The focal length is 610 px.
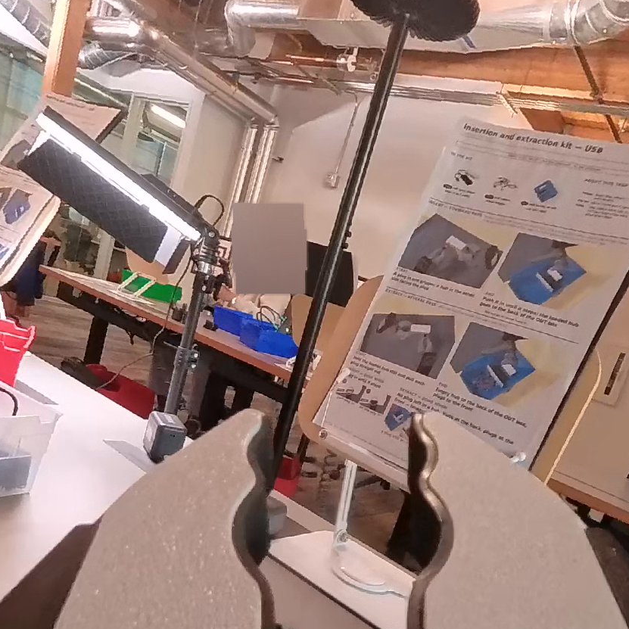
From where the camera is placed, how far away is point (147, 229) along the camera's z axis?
42.08 inches

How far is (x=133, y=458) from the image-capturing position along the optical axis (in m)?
0.91

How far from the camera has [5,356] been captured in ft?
3.33

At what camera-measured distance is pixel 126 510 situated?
9.3 cm

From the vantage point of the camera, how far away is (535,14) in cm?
354.5

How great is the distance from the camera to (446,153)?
838 mm

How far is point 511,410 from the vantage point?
64.7 cm

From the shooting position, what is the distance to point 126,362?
4.66m
